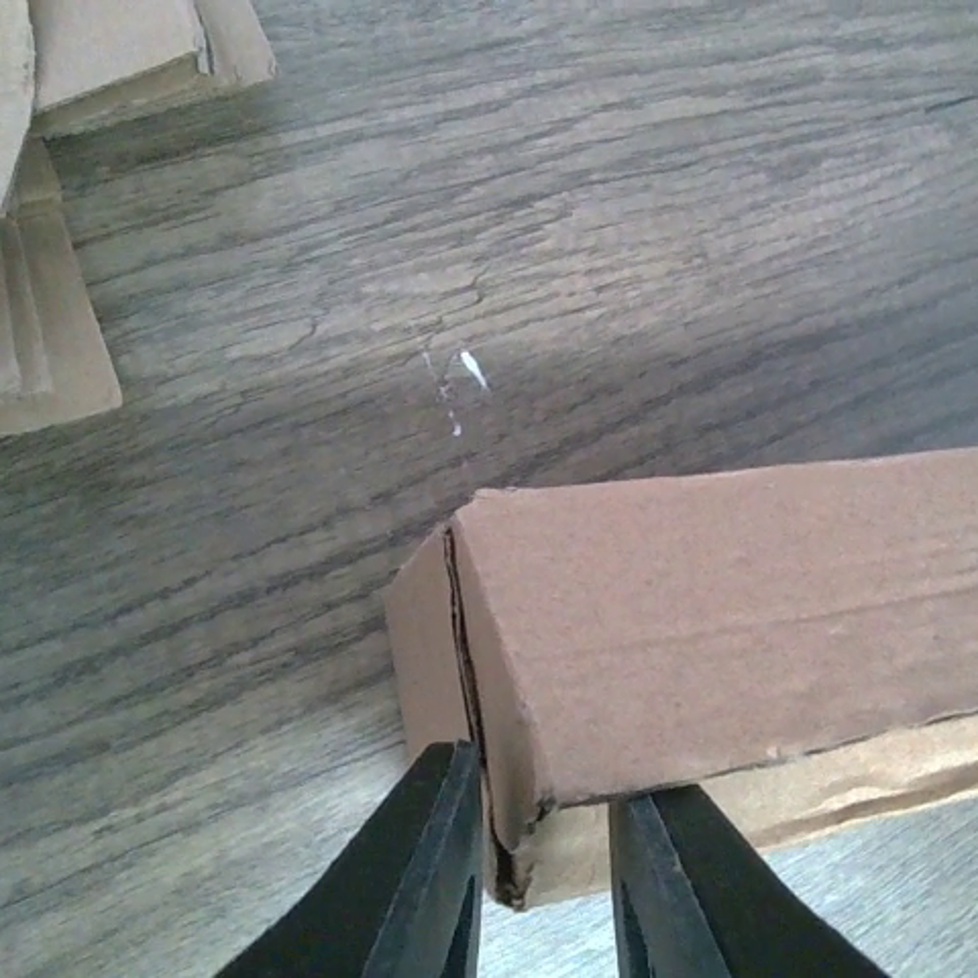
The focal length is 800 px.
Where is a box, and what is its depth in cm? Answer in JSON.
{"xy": [834, 642], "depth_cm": 9.5}
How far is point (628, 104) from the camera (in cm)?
24.2
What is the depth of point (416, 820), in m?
0.070
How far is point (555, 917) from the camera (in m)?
0.192
